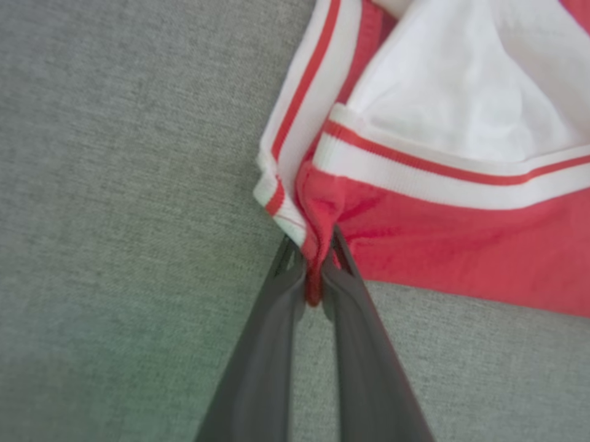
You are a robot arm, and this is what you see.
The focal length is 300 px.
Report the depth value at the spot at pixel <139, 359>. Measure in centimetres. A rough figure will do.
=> 10 cm, roughly.
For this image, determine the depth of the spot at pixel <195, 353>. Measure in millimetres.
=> The depth is 101 mm.
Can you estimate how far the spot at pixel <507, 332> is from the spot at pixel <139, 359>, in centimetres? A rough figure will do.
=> About 15 cm.
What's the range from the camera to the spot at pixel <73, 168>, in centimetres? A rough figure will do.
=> 9 cm, roughly.
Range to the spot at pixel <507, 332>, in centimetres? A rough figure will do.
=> About 13 cm.
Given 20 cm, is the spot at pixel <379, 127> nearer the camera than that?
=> yes
